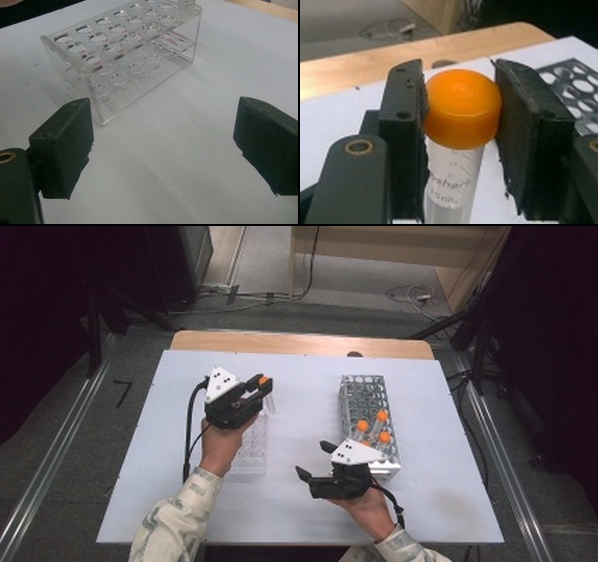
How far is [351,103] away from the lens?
0.378m

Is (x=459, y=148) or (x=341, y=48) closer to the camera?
(x=459, y=148)

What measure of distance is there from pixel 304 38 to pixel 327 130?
154.1 cm

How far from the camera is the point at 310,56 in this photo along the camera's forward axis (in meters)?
1.597

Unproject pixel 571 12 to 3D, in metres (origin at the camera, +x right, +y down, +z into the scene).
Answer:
(0.419, -0.342, 1.266)

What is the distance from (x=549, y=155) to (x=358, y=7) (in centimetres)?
218.9

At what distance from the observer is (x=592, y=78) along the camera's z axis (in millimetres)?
362

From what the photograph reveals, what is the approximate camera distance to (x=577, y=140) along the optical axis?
2.97 inches

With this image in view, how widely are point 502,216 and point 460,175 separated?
224mm

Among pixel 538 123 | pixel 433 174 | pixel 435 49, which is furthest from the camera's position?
pixel 435 49

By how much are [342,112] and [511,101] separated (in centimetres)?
30.1

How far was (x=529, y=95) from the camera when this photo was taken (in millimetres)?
84

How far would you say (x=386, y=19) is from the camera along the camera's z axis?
2040 millimetres

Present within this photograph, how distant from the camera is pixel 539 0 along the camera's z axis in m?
1.384

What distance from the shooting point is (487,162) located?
35.2 centimetres

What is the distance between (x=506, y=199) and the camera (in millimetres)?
320

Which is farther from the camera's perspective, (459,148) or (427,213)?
(427,213)

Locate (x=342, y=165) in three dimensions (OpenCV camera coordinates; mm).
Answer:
(-19, 10, 65)

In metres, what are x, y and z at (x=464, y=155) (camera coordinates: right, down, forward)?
(0.004, 0.011, 0.092)

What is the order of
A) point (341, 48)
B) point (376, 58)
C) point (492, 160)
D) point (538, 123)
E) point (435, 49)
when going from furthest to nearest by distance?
point (341, 48) > point (435, 49) > point (376, 58) > point (492, 160) > point (538, 123)

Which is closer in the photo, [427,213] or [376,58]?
[427,213]

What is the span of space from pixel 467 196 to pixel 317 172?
23.0cm

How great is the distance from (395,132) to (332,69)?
15.88 inches
